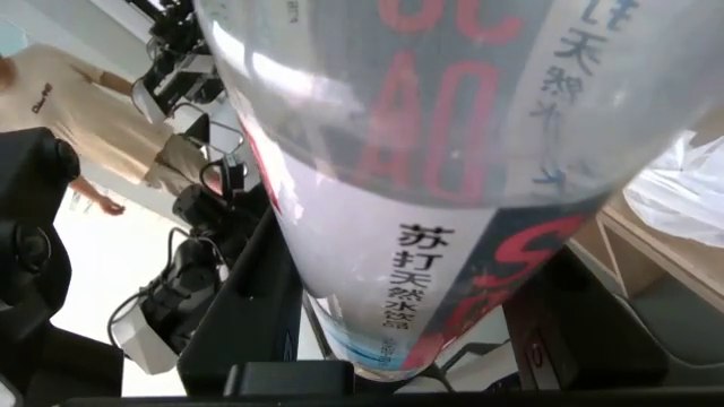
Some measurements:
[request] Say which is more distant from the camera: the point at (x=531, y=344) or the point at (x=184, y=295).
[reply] The point at (x=184, y=295) is further.
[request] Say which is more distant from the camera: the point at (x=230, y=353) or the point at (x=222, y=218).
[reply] The point at (x=222, y=218) is further.
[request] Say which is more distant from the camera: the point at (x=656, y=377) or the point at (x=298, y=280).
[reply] The point at (x=298, y=280) is further.
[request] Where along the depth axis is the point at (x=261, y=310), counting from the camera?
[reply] Roughly 8.0 cm from the viewpoint.
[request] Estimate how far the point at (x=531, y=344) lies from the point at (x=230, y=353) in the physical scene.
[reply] I'd say 6.7 cm.
